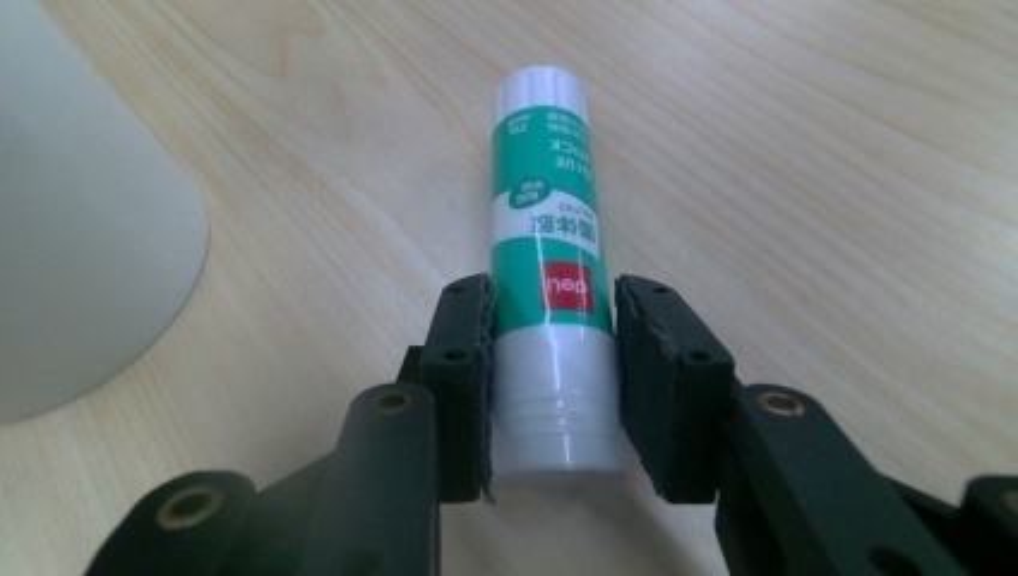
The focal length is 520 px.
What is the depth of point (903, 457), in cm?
10.6
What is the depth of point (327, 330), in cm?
12.7
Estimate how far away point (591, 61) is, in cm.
16.7
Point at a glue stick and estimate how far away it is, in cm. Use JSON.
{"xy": [555, 370], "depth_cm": 8.4}
